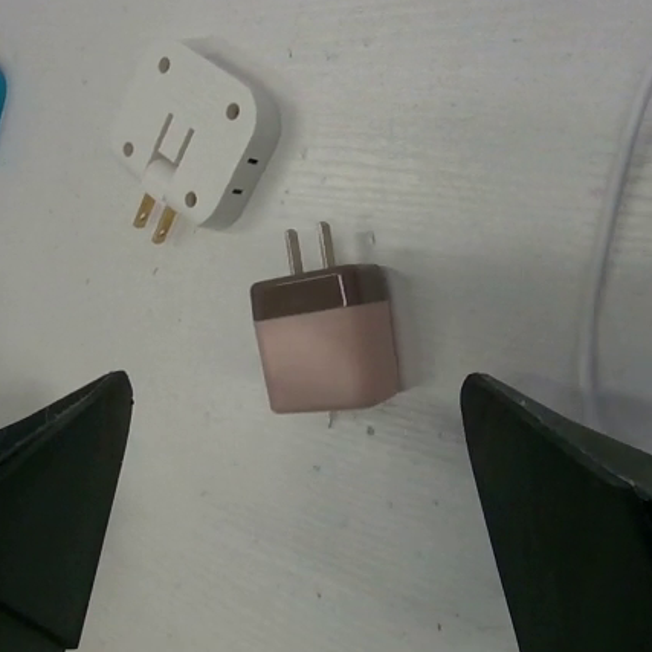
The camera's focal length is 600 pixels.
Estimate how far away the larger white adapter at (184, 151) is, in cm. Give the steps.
True size ≈ 5.8 cm
Edges: (159, 205), (227, 64)
Size in the image = √((227 - 159)² + (205 - 64)²) = 157 px
Distance from the camera = focal length × true size / size in the image = 600 × 5.8 / 157 = 22.2 cm
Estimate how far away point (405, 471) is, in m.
0.202
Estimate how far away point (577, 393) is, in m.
0.173
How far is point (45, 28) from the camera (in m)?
0.286
